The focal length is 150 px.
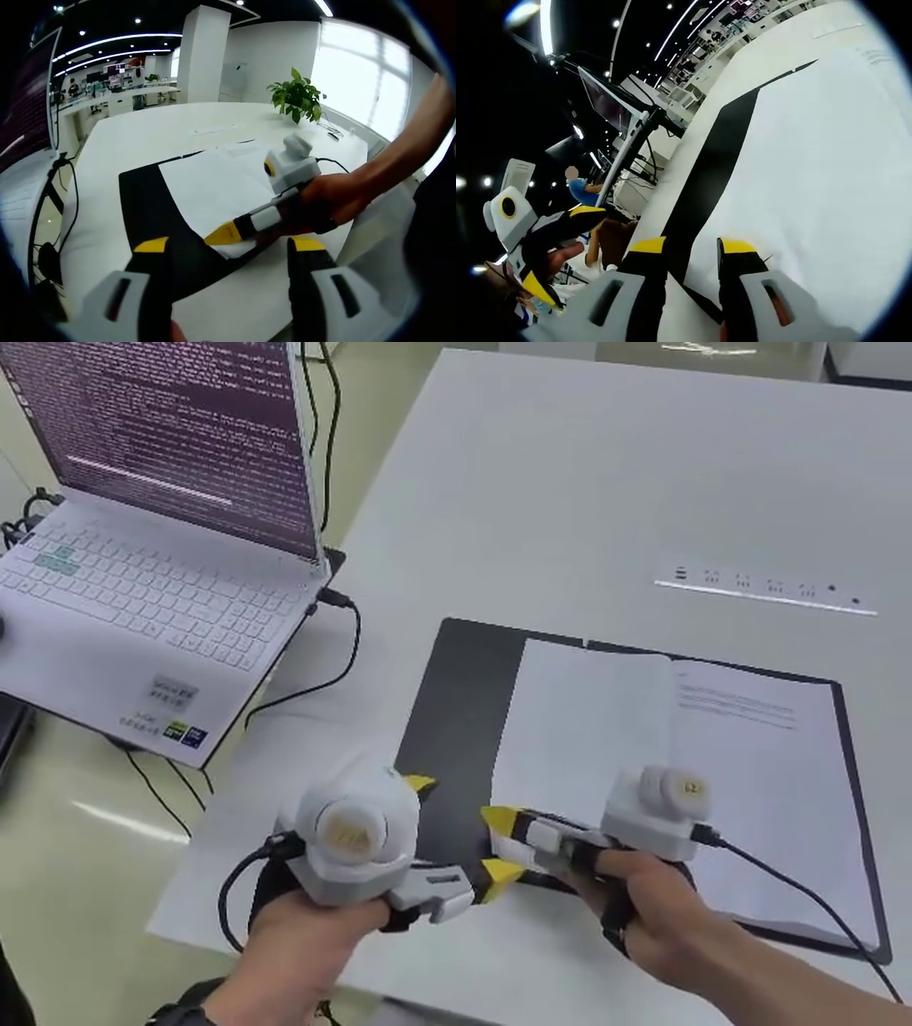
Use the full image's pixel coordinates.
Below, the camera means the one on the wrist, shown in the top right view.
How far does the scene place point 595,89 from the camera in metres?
0.31

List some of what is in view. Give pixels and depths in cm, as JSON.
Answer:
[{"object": "black cover", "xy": [706, 171], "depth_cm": 21.8}, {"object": "page", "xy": [797, 157], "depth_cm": 9.7}]

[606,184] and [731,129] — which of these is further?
[606,184]

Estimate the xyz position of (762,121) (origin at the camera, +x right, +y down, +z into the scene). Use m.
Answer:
(0.089, -0.064, 0.161)

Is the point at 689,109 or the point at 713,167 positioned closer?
the point at 713,167

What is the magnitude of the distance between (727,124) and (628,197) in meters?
1.49

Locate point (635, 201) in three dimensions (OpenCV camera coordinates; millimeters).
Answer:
(-583, 286, 1532)

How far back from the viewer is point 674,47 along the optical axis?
3905mm

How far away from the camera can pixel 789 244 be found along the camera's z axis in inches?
2.76

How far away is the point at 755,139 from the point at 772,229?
10.6cm

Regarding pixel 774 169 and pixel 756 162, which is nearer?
pixel 774 169

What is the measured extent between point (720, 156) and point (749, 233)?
127 mm

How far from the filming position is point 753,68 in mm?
291

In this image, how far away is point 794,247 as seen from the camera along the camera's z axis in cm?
6.6

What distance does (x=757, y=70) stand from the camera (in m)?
0.27

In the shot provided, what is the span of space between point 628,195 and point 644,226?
1.31 metres

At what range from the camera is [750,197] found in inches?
4.81

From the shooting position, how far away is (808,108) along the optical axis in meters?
0.10
